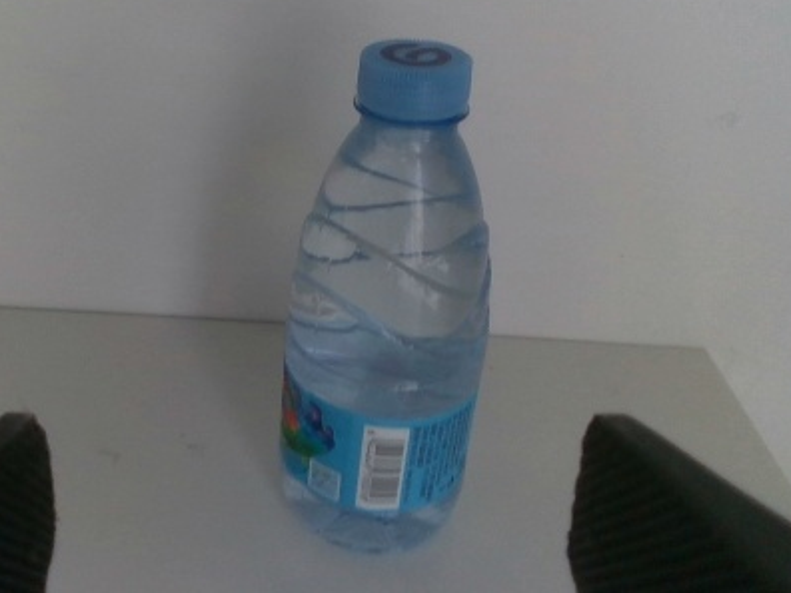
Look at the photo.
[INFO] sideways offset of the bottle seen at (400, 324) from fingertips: Right 33 mm
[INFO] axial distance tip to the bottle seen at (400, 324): 147 mm
